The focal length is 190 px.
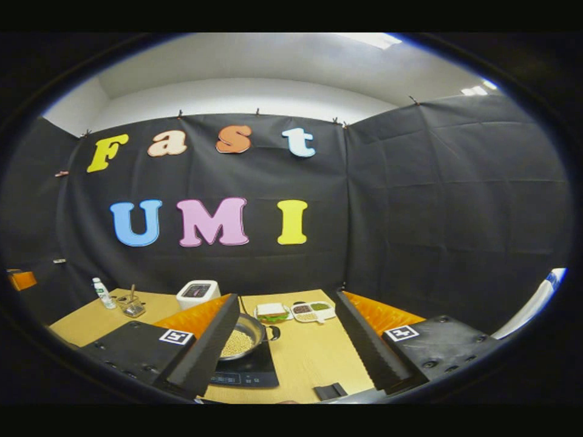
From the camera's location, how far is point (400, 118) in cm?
67.7

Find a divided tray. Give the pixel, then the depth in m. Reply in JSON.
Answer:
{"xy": [310, 311], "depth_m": 0.628}

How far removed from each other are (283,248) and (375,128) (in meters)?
0.977

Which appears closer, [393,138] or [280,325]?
[280,325]

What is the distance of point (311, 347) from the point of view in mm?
401

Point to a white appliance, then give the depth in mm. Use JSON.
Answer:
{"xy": [197, 292], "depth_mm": 581}

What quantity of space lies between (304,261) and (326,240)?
19.1cm

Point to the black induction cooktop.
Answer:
[253,372]

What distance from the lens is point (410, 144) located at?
0.677 metres

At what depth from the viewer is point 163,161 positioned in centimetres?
84.2

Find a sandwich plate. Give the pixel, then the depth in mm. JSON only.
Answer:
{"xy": [272, 312], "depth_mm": 576}

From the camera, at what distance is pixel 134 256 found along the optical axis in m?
0.753

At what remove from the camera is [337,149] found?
1.103 metres

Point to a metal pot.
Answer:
(242, 340)

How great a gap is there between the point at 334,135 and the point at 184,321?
130.3 centimetres

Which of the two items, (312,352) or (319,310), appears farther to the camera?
(319,310)

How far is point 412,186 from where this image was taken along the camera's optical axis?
71.2 cm

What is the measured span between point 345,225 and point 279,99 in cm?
113.4

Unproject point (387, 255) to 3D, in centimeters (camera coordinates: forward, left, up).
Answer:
(83.7, -50.2, -20.4)

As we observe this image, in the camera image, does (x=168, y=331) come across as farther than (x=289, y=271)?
No

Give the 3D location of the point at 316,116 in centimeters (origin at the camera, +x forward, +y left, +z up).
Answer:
(110.4, -18.8, 84.2)

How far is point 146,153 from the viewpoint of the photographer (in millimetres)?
765
